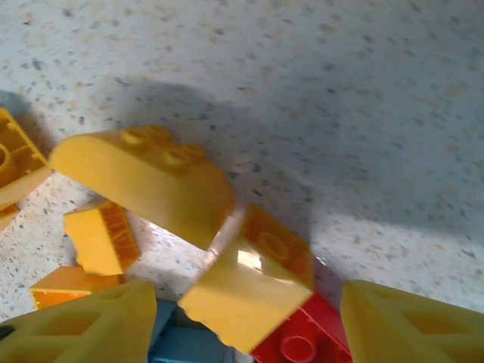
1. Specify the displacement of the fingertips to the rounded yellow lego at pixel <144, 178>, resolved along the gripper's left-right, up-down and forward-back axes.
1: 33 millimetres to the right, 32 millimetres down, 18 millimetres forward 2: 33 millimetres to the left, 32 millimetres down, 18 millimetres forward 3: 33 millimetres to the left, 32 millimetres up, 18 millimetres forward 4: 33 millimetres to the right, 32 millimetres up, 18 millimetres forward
3
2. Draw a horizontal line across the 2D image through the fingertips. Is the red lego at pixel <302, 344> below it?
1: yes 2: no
1
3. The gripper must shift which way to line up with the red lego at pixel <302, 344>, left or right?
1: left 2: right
2
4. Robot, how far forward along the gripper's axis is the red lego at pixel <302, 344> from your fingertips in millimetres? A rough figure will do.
8 millimetres
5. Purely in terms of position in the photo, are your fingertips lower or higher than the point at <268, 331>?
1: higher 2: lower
1
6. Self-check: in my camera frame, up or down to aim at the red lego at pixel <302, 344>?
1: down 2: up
1
